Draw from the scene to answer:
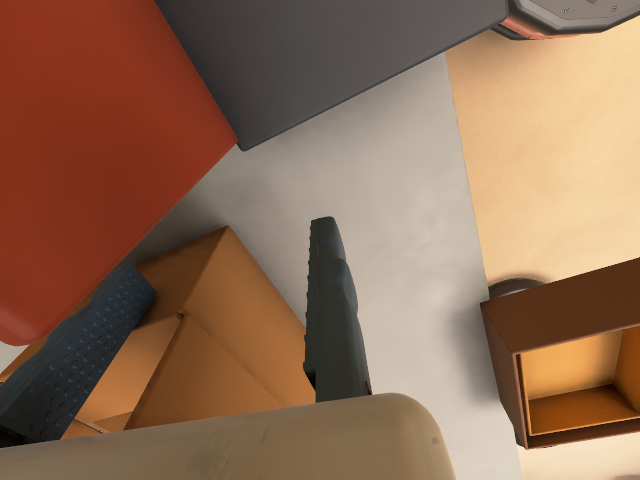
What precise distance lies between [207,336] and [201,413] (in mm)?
33

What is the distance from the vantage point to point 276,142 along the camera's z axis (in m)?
0.17

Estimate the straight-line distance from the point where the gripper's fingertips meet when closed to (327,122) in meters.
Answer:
0.07

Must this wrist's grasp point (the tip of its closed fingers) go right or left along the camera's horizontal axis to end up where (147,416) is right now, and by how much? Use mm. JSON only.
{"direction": "left", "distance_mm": 59}

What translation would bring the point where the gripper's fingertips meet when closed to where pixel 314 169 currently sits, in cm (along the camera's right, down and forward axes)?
(-0.1, -4.4, 3.9)

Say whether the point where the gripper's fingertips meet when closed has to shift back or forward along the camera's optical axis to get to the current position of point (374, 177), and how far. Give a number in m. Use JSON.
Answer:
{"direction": "forward", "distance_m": 0.042}

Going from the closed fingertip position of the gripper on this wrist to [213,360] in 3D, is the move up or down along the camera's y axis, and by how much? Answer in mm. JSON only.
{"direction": "down", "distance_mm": 59}

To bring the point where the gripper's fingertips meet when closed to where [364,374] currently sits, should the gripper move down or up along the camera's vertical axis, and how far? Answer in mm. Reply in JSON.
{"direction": "down", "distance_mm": 34}

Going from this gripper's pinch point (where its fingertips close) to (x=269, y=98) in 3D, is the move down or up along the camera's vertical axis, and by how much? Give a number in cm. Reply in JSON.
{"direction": "up", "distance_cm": 5.5}

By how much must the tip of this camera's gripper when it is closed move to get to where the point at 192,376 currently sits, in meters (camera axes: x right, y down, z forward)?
(-0.053, 0.060, -0.016)

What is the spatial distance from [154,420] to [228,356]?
0.05 meters

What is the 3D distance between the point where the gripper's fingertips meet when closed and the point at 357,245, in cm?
7.7

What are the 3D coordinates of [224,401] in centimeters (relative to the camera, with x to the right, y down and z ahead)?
(-4.6, 7.7, 13.3)

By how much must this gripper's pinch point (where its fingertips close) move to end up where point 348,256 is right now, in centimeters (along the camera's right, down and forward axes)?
(2.4, 1.3, 7.7)

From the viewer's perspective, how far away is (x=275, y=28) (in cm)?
9.7

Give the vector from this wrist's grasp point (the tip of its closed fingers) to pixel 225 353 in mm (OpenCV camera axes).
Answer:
(-47, 60, 8)

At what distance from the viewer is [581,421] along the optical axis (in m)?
0.28

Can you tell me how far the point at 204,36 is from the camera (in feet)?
0.32

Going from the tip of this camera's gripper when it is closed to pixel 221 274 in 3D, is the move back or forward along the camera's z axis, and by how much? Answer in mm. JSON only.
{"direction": "forward", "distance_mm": 32}

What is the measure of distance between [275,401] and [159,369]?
86mm
